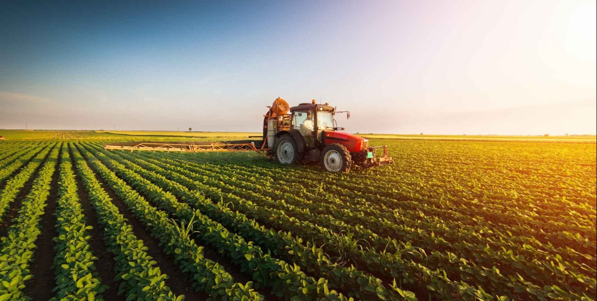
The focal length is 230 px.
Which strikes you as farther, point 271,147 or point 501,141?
point 501,141

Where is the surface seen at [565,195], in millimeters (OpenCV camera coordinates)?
(7286, 1237, 6332)

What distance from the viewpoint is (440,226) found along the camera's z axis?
4059 mm

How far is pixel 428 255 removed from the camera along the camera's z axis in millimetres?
3510

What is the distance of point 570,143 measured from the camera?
36781mm

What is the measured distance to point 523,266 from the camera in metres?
2.91

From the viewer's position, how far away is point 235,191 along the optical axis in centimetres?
648

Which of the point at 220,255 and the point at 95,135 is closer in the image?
the point at 220,255

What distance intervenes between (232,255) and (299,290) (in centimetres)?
128

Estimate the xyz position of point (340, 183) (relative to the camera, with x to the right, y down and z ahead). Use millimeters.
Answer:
(1350, 1045, 7449)

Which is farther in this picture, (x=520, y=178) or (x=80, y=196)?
(x=520, y=178)

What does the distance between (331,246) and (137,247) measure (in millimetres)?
2906

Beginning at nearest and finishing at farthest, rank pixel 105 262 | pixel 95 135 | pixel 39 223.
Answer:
pixel 105 262 < pixel 39 223 < pixel 95 135

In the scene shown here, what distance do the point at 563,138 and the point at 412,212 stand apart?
76.5m

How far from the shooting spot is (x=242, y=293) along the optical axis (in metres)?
2.47

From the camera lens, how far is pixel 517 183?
7.83m

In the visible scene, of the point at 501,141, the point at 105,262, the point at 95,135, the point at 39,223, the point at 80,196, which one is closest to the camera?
the point at 105,262

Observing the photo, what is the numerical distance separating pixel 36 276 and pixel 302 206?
434 centimetres

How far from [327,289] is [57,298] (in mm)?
3063

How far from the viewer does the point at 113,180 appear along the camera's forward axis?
8070 mm

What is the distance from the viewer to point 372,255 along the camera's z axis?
10.8ft

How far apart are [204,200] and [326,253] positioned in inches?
138

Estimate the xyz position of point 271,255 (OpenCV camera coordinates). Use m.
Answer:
(-0.42, 1.63, 3.63)
